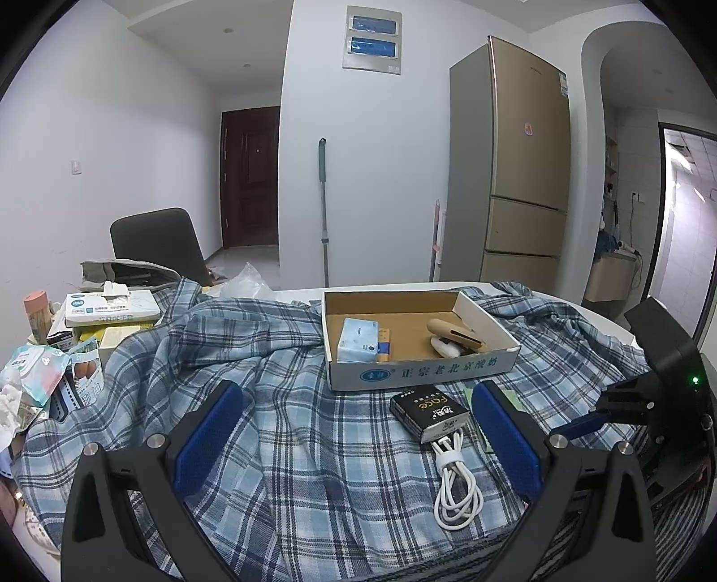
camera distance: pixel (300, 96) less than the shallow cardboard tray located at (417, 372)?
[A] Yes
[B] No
[B] No
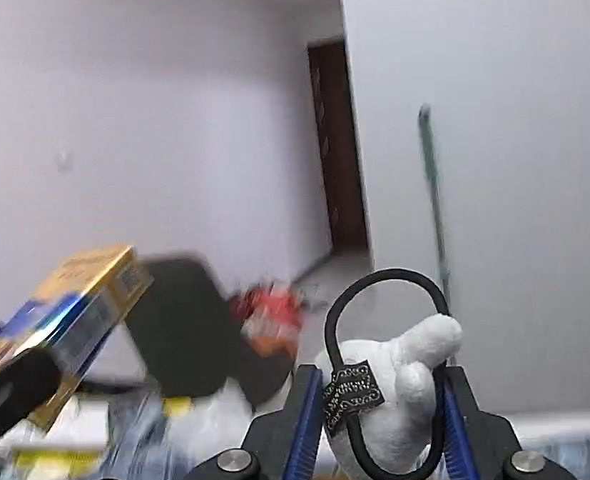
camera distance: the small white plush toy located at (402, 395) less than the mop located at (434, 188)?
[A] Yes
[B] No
[A] Yes
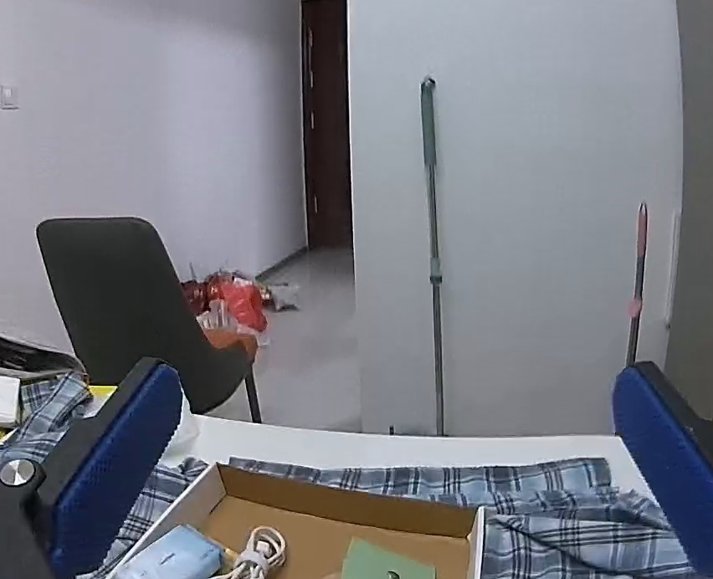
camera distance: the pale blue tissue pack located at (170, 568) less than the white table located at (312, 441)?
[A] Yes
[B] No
[A] Yes
